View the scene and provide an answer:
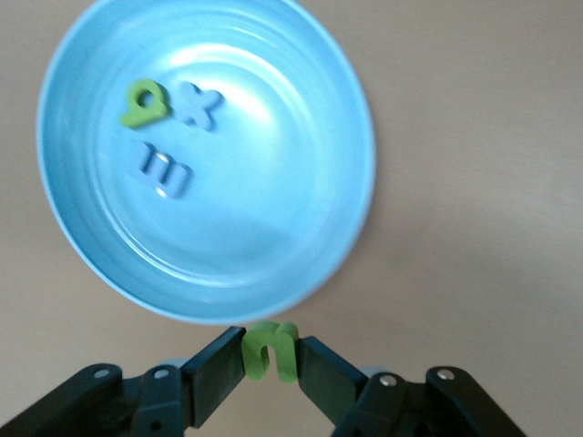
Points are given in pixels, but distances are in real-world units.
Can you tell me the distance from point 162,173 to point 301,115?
93 millimetres

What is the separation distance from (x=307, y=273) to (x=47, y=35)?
222 mm

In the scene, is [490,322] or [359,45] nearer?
[359,45]

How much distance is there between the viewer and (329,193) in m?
0.211

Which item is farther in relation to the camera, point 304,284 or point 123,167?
point 123,167

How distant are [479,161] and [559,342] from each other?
0.417 feet

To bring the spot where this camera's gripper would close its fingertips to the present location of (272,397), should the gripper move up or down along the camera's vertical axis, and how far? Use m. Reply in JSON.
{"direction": "down", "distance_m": 0.066}

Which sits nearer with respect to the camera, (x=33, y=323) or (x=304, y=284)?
(x=304, y=284)

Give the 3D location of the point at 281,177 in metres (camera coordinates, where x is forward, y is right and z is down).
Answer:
(0.217, -0.008, -0.027)

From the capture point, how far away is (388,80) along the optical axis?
201mm

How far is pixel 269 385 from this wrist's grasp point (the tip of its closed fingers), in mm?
107

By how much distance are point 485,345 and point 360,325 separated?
81 mm

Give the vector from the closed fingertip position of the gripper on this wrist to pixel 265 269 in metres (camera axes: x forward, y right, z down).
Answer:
(0.061, -0.008, -0.032)

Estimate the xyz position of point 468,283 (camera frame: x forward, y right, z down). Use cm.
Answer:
(21.9, 10.9, 3.8)

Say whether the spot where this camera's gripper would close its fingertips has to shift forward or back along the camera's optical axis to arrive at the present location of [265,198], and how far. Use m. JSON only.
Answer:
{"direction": "forward", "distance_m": 0.057}

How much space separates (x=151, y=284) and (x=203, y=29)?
161mm

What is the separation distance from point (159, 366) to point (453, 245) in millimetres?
177

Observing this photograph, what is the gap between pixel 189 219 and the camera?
0.231 metres

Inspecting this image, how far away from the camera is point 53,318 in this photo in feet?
0.885

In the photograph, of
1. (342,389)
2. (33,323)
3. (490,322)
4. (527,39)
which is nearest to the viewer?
(342,389)

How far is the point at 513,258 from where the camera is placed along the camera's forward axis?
212mm

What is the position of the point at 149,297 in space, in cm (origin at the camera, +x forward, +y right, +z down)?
(22.7, -9.3, 4.8)

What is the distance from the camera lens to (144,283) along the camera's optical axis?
0.760ft

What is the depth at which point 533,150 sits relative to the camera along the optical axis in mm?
198

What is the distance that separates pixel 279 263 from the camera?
0.730 ft

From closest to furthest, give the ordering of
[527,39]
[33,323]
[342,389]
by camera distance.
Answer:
[342,389] → [527,39] → [33,323]

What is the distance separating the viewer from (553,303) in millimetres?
215
